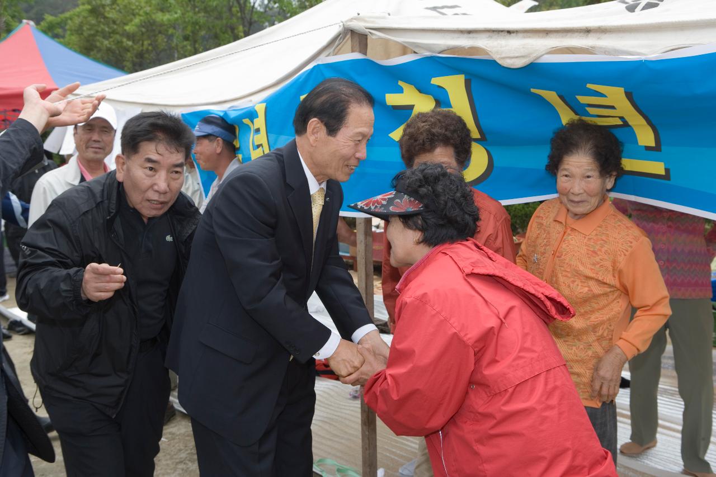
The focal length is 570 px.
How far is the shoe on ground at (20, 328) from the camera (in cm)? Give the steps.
Edge pixels: (7, 323), (33, 332)
True span ≈ 32.6 cm
Apparent span = √((33 - 7)² + (332 - 323)²) = 28 px
Depth = focal length · true span / apparent span = 570 · 32.6 / 28 = 663.6 cm
